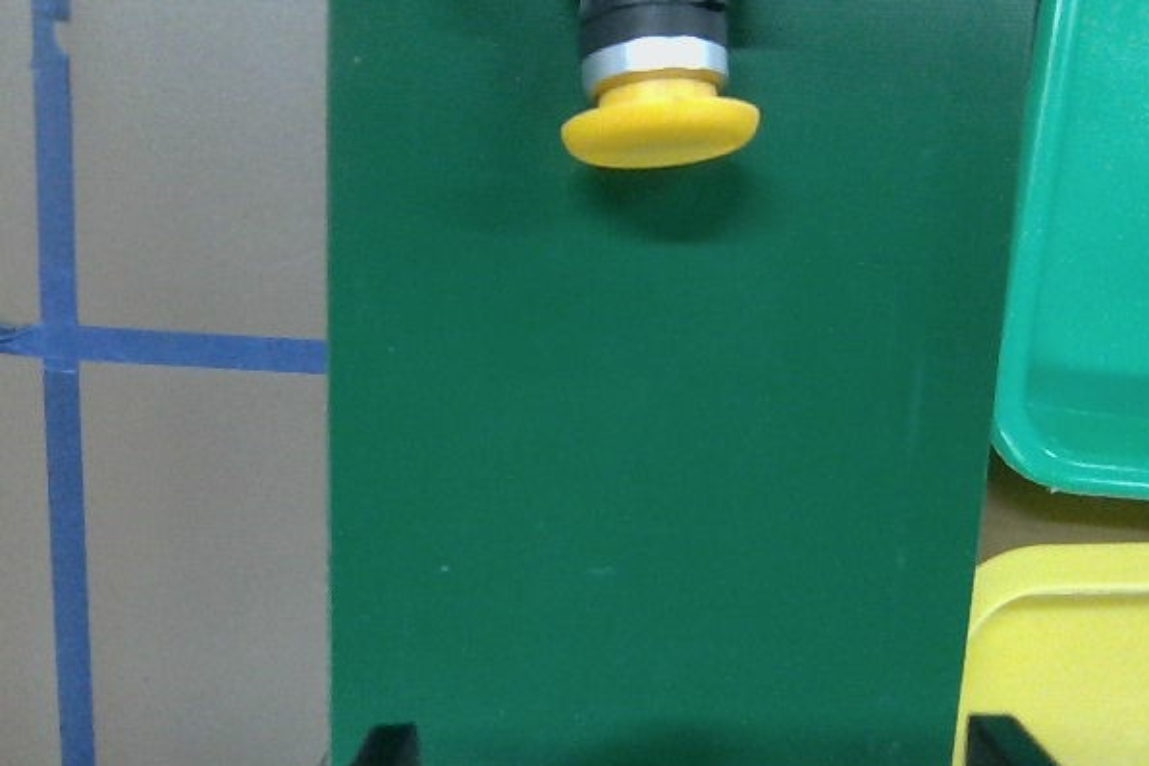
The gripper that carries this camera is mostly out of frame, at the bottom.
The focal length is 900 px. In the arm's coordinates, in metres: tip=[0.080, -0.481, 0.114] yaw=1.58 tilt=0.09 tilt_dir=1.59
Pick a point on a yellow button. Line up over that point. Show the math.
Yellow button: at (648, 122)
Going straight down, the gripper lands at: (654, 642)
Offset right in the picture ≈ -0.002 m
Offset up in the picture ≈ 0.111 m
Picture right, in the arm's axes = (cos(yaw), sin(yaw)) = (cos(1.58), sin(1.58)) = (-0.009, 1.000)
Picture up, in the arm's axes = (-sin(yaw), cos(yaw)) = (-1.000, -0.009)
Move = offset right · picture right + offset up · picture up = -0.002 · (-0.009, 1.000) + 0.111 · (-1.000, -0.009) = (-0.111, -0.003) m
Goal = tip + move = (0.080, -0.481) + (-0.111, -0.003) = (-0.031, -0.484) m
Distance to move = √((-0.111)² + (-0.003)²) = 0.111 m
Lined up already (within 0.02 m)? 0.111 ≥ 0.02, so no
